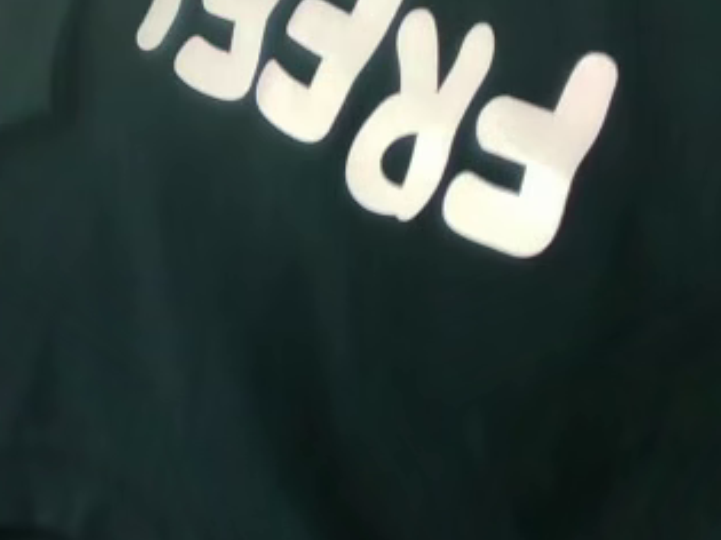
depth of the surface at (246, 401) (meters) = 0.342
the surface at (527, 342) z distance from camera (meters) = 0.292
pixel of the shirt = (479, 486)
